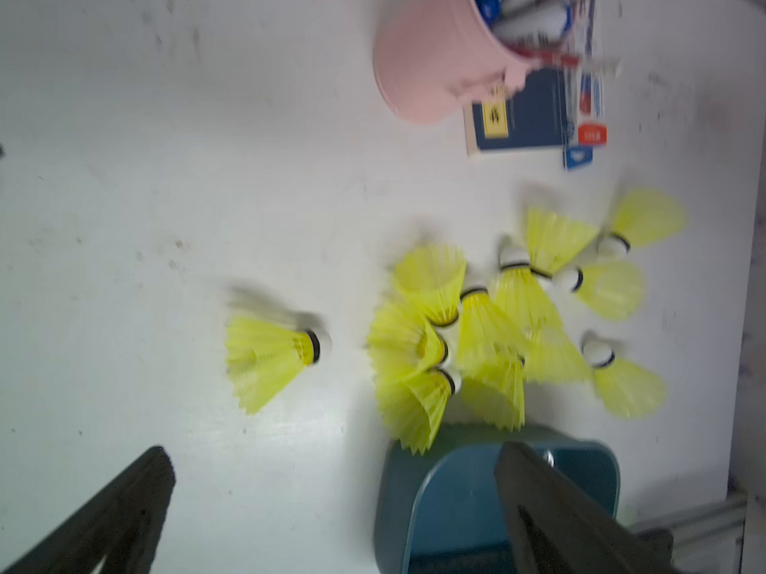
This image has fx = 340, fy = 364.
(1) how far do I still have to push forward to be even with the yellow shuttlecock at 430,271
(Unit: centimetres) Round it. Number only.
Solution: 20
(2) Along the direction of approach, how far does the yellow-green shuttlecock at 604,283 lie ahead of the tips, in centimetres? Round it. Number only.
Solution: 26
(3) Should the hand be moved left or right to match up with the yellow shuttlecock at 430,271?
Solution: right
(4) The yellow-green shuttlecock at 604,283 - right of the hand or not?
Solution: yep
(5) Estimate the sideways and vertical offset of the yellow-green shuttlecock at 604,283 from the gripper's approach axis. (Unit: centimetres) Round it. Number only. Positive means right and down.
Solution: [29, 9]
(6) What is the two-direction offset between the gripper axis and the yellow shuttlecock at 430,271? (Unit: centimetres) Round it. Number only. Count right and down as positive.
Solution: [8, 5]
